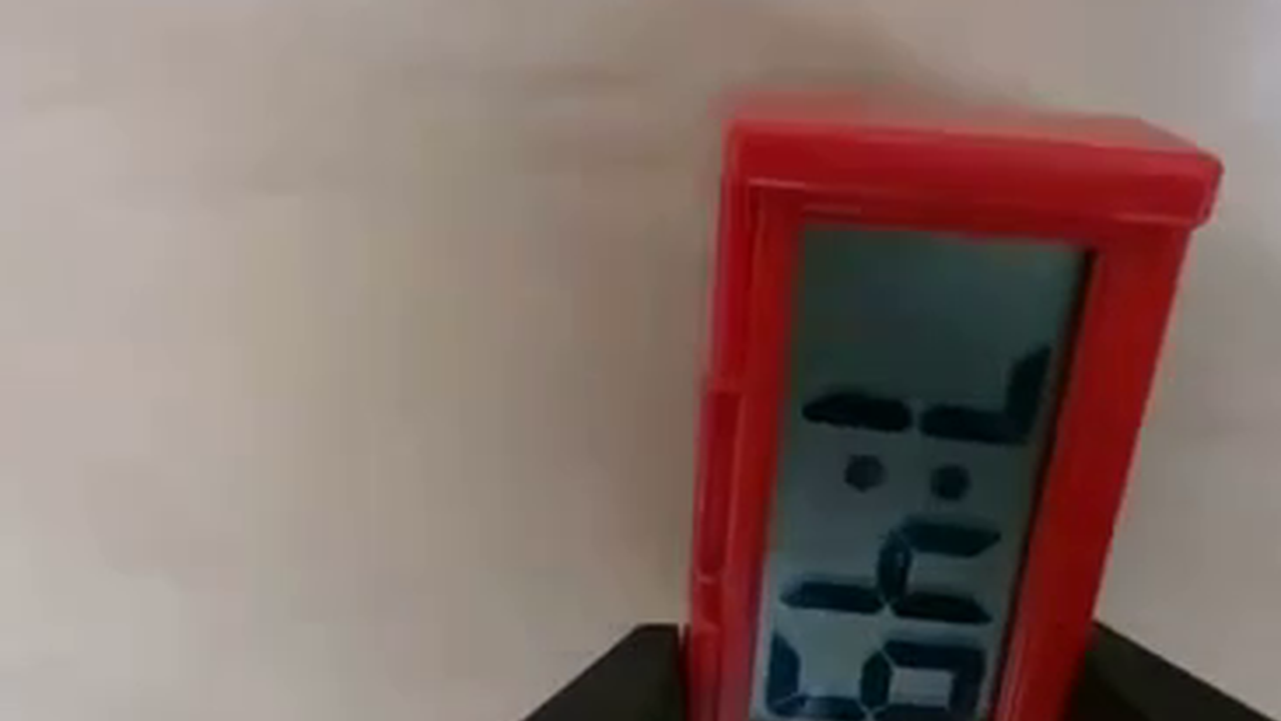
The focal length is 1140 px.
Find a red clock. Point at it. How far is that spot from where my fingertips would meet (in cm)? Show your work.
Where the fingertips would meet: pixel (859, 668), depth ≈ 10.9 cm
Red clock: pixel (946, 243), depth ≈ 8.3 cm
Ahead = object depth − fingertip depth = 8.3 − 10.9 = -2.6 cm
Right of the fingertips ≈ 0.4 cm
Down from the fingertips ≈ -3.5 cm
Distance = √(ahead² + right² + down²) = √((-2.6)² + 0.4² + (-3.5)²) = 4.4 cm
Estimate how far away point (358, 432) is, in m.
0.12
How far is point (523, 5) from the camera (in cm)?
10.3
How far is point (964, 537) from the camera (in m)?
0.09
